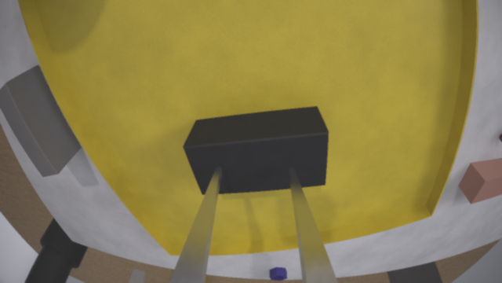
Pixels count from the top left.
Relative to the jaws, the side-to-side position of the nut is 1.1 inches right.
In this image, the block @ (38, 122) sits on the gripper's left.
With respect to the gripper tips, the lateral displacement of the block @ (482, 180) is 7.9 inches right.
